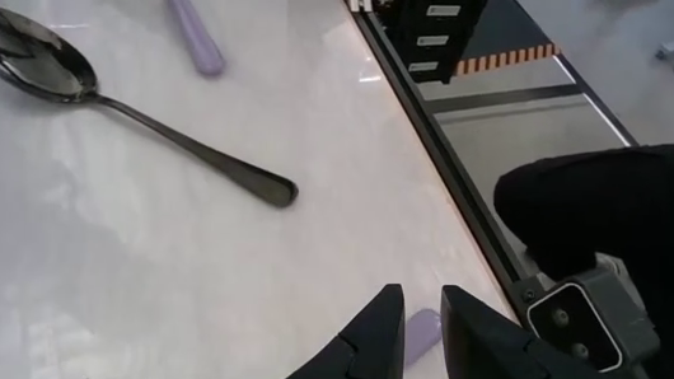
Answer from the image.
[request] Tapping the black spoon at (19, 48) on its right edge sends it which way, away from the centre or toward the centre of the image?
[reply] Away from the centre
[request] If a robot misplaced the lavender handle at (209, 61) onto the black spoon at (19, 48)'s location, which direction in the image fixes it, right or left?
[reply] Right
[request] Gripper shoves the lavender handle at (209, 61) sideways, camera view: which way does it go, right or left?
[reply] Left
